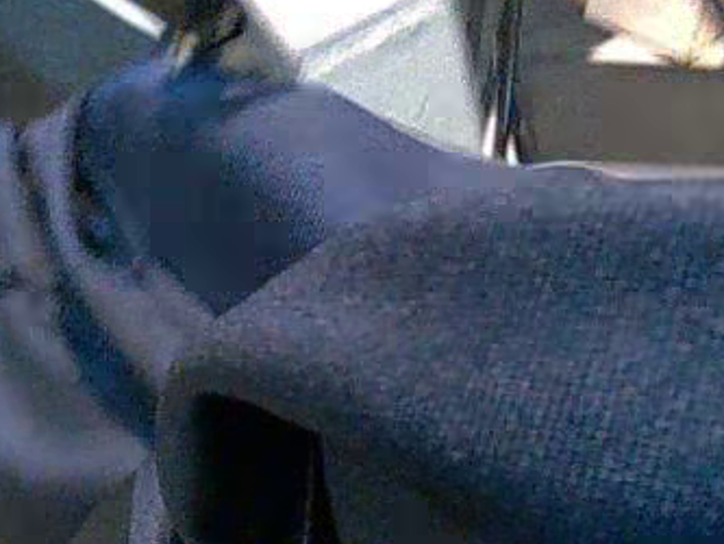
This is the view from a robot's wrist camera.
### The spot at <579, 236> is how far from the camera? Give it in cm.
6.2 cm

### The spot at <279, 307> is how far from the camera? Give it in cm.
7.3 cm

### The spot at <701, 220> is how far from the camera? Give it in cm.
6.1 cm

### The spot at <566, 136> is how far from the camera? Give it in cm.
105.8 cm

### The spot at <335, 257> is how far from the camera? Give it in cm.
7.4 cm

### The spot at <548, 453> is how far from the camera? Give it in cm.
5.6 cm

